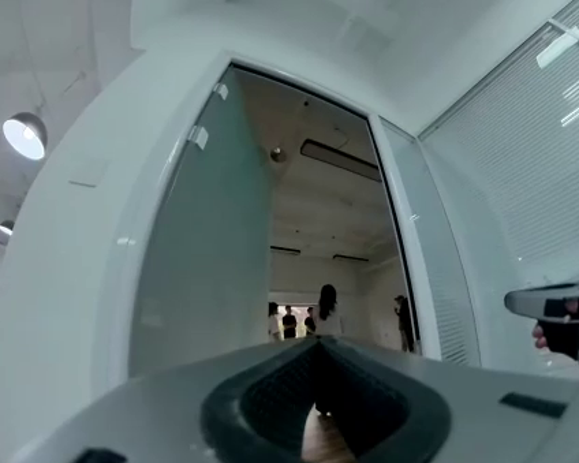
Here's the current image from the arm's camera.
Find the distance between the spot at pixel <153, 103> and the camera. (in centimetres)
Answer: 51.4 cm
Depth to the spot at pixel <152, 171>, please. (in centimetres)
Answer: 44.7 cm
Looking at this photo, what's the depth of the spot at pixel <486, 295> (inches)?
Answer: 24.8 in
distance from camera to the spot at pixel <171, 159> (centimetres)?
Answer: 48.3 cm
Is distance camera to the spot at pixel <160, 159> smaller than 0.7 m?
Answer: Yes
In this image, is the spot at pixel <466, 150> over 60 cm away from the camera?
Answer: Yes
